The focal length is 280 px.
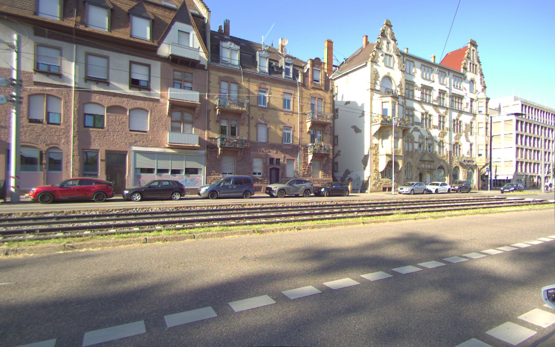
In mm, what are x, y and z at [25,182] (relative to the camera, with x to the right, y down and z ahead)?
(-17793, 493, 19916)

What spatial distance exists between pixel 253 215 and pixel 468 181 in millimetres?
49854

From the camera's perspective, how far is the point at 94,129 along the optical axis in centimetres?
2174

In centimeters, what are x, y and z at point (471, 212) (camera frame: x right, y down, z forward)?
(814, 150, 1208)

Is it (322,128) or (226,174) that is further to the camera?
(322,128)

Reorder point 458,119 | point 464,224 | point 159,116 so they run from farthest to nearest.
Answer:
1. point 458,119
2. point 159,116
3. point 464,224

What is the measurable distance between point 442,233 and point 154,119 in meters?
22.8

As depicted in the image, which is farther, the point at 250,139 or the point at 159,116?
the point at 250,139

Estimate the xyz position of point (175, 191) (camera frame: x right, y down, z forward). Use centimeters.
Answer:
(-738, 111, 2019)

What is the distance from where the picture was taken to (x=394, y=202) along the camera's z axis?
58.8 feet

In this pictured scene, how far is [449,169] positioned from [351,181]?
19.0 m

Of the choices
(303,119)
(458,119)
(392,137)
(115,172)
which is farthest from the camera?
(458,119)

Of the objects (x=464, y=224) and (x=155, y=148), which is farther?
(x=155, y=148)

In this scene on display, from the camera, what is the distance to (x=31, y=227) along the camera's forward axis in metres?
7.92

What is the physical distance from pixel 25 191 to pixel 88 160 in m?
6.94

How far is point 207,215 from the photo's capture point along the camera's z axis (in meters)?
11.2

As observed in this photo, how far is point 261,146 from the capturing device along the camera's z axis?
94.4ft

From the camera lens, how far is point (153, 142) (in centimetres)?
2382

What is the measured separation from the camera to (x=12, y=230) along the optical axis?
25.2 feet

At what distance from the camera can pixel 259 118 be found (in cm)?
2875

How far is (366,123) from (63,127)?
31108mm

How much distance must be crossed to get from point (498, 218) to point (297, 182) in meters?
16.1

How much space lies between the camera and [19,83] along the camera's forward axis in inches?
671
